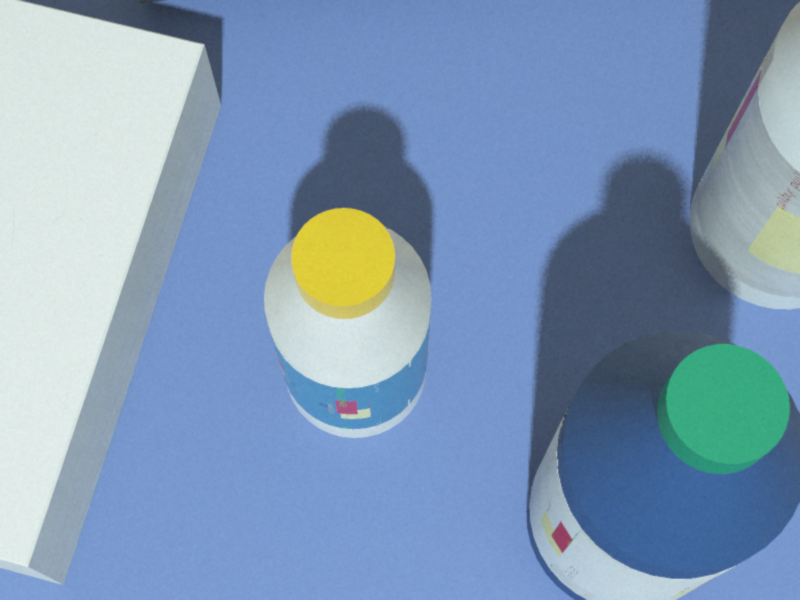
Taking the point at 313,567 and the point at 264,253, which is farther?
the point at 264,253

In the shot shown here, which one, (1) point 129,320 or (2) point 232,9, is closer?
(1) point 129,320

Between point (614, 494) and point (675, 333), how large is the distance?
0.174 feet

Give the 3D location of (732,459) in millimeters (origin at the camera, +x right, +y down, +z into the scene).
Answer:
(80, 38, 345)

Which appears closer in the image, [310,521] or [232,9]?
[310,521]

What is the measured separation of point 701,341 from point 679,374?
52 millimetres

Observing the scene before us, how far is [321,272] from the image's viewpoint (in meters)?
0.41

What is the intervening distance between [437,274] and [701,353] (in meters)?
0.20

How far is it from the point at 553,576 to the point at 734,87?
8.21 inches

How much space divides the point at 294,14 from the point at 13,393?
0.20 metres

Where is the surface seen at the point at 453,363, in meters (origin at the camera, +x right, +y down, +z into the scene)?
(0.020, 0.024, 0.535)

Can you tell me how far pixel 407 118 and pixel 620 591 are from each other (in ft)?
0.69

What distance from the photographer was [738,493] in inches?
14.60

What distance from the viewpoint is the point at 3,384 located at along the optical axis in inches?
18.82

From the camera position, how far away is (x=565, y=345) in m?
0.54

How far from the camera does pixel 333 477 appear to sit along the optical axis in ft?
1.71

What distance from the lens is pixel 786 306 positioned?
0.54m

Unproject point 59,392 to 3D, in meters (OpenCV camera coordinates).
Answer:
(-0.113, 0.031, 0.477)

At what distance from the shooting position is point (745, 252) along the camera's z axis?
508 millimetres

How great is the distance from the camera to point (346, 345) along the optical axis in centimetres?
43.3

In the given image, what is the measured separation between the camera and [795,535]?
0.52 m
